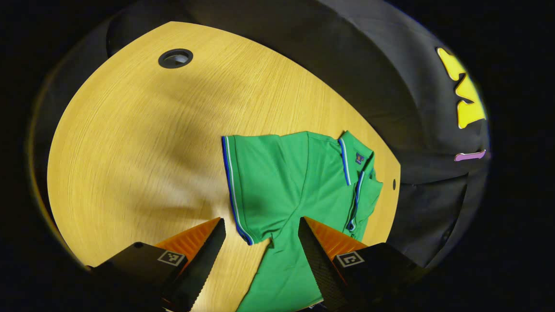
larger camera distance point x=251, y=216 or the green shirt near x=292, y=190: green shirt near x=292, y=190
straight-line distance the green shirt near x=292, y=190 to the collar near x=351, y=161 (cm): 20
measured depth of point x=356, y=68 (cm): 27
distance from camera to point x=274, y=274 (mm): 211
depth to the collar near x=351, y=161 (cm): 35
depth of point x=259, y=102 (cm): 25
